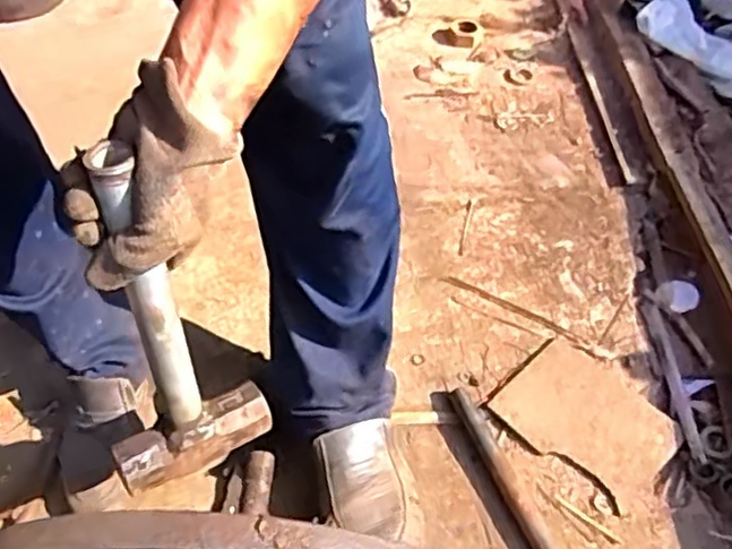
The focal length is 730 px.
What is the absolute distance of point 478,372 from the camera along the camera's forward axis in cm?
91.5

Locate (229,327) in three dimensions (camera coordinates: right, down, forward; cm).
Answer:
(-17.7, 6.9, 94.2)

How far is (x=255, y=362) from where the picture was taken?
92.7 cm

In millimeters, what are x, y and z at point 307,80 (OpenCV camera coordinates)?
(-40, -132, 503)

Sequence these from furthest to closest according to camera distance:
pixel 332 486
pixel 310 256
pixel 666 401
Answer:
pixel 666 401 > pixel 332 486 > pixel 310 256

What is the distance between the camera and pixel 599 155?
1.166 meters

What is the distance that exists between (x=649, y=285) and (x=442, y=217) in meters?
0.308

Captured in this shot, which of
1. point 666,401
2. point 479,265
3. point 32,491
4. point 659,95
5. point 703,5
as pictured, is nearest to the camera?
point 32,491

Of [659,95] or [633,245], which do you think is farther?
[659,95]

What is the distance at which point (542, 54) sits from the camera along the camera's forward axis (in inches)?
53.93

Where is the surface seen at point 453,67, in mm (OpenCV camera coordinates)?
(158, -375, 1327)

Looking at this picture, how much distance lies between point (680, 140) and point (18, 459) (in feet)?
3.352

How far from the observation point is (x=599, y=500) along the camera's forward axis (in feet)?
2.673

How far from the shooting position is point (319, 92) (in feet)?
1.668

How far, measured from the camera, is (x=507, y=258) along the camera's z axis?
102.2 centimetres

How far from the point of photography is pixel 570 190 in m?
1.104

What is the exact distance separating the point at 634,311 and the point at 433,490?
15.03 inches

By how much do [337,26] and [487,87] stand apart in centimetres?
83.5

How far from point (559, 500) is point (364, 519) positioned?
253 mm

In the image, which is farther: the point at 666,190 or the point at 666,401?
the point at 666,190

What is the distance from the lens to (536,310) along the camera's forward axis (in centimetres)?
96.9

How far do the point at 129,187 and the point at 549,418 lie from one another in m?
0.600

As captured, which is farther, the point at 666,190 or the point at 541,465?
the point at 666,190
